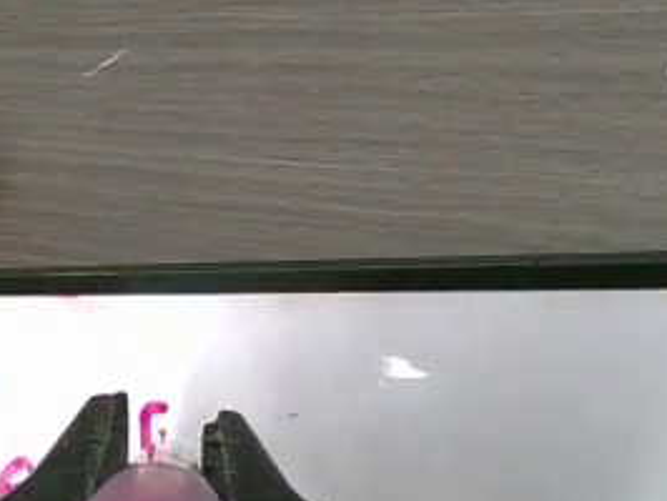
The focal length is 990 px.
Between the surface at (96, 427) and the surface at (161, 71), the object deeper in the scene is the surface at (161, 71).
The surface at (6, 171) and the surface at (161, 71) are 85 mm apart.
Seen from the camera, the surface at (334, 294) lies at a depth of 186 mm.
Out of the surface at (272, 279) and the surface at (104, 226), the one further from the camera is the surface at (104, 226).
